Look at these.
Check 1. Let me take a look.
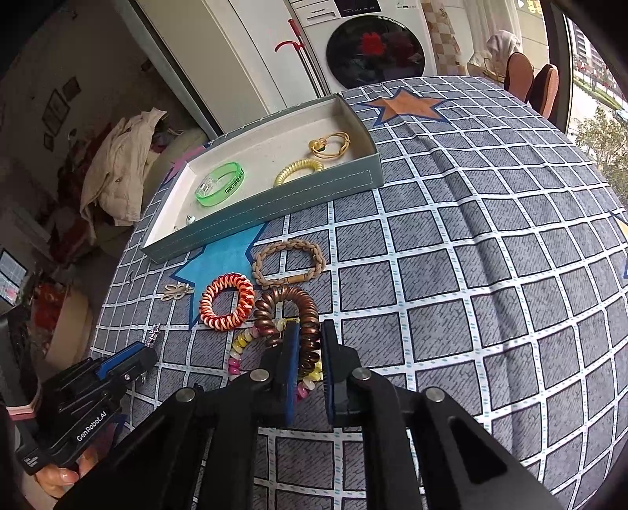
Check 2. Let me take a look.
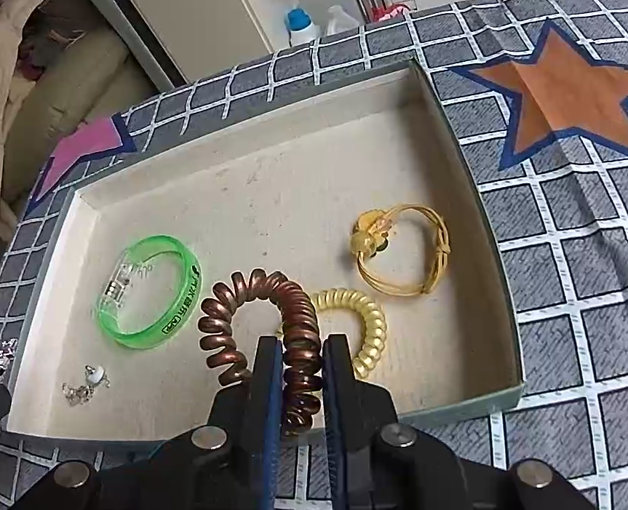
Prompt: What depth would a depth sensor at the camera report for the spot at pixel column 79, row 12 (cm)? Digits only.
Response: 98.6

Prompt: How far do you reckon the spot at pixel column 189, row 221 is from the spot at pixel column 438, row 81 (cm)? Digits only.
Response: 20.1

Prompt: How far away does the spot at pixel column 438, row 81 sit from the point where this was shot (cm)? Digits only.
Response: 29.2

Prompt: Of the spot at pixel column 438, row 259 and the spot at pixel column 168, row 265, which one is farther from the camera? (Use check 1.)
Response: spot at pixel column 168, row 265

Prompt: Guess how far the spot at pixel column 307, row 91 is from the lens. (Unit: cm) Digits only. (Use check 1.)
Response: 105.7

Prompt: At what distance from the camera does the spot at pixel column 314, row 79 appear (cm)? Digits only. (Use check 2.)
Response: 34.5

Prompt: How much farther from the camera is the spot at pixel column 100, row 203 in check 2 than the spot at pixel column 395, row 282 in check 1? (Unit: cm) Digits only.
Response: 19.3

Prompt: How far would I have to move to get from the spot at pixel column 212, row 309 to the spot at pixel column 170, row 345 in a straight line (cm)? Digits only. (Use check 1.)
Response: 6.0

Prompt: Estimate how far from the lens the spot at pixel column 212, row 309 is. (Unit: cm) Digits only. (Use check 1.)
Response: 20.2

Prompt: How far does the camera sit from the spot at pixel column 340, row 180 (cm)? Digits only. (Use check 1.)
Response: 19.7

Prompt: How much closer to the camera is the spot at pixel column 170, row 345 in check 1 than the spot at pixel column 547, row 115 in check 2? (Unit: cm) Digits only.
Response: 4.6

